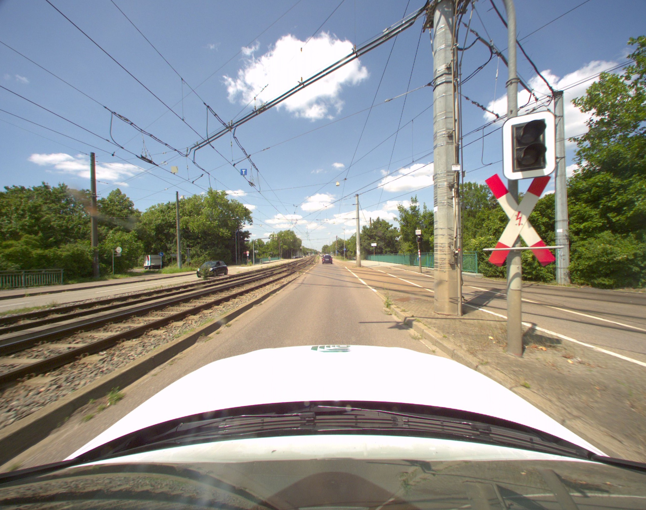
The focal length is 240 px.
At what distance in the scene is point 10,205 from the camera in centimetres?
1956

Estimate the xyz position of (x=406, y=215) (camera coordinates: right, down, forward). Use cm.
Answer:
(797, -375, 2428)

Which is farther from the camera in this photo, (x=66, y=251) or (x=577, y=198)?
(x=66, y=251)

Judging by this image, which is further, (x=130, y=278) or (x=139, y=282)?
(x=130, y=278)

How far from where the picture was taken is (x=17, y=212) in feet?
62.4

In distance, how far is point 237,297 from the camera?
9571 millimetres

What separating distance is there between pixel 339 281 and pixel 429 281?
478cm

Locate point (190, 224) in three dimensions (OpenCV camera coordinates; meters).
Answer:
(-30.35, -6.35, 53.44)

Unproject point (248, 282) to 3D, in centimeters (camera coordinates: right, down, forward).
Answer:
(-499, 178, 1521)

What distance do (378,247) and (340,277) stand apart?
4143 centimetres

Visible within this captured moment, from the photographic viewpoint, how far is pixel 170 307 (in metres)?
7.73

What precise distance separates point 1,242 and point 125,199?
20.6 metres

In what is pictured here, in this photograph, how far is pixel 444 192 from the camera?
18.9 feet

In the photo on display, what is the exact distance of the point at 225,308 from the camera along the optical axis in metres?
6.65

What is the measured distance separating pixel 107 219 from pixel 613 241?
139ft

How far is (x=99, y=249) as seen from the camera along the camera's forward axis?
73.6 feet

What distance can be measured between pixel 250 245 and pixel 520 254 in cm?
6759

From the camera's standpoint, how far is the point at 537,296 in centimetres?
814

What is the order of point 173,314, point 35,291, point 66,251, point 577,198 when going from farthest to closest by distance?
1. point 66,251
2. point 35,291
3. point 577,198
4. point 173,314

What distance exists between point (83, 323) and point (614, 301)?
14.0 m

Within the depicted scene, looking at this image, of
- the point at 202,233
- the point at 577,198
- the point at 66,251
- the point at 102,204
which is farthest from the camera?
the point at 202,233

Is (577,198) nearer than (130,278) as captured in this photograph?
Yes

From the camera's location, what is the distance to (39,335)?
4485mm
